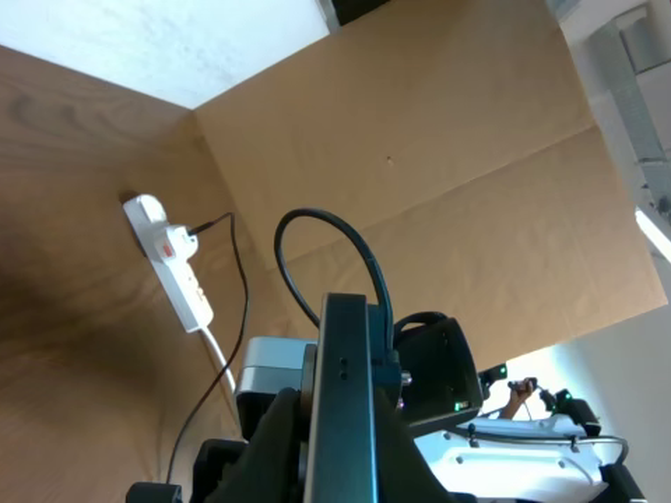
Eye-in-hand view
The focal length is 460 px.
(1) Which one's further back, the surface at (463, 454) or the surface at (492, 323)? Tell me briefly.
Solution: Probably the surface at (492, 323).
(2) Which one's further back, the surface at (661, 380) or the back wall located at (443, 169)? Tell me briefly.
Solution: Probably the surface at (661, 380).
(3) Which one's further back, the surface at (311, 438) or the surface at (267, 254)? Tell me briefly.
Solution: Probably the surface at (267, 254).
(4) If you measured straight from the surface at (617, 281) to the back wall located at (443, 169) with a ruler, what would you get (inches)? Roughly is fine. Tell me briefly.
Solution: Just about 17 inches.
